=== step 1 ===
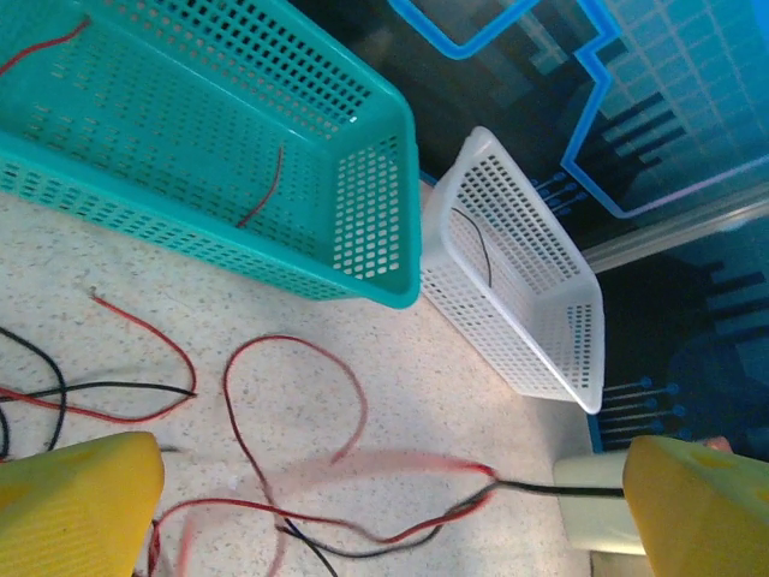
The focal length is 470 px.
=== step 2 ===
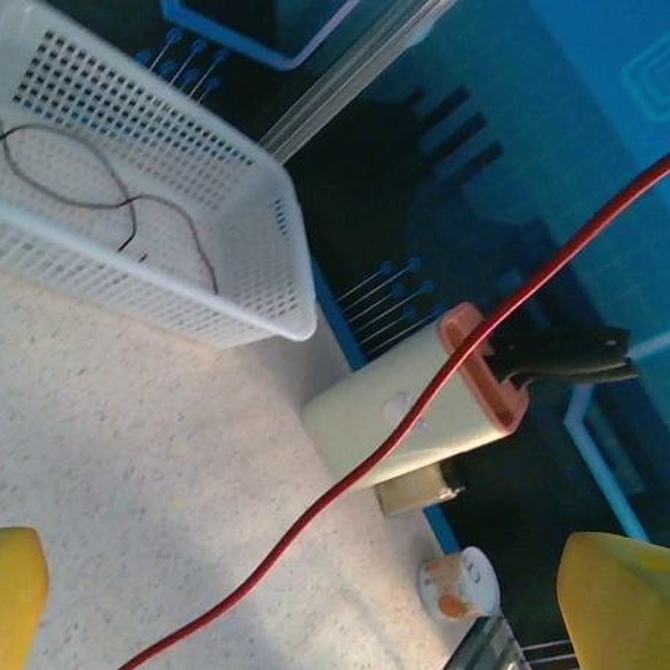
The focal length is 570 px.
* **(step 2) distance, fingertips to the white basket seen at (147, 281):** 404 millimeters
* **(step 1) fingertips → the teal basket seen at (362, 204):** 418 millimeters
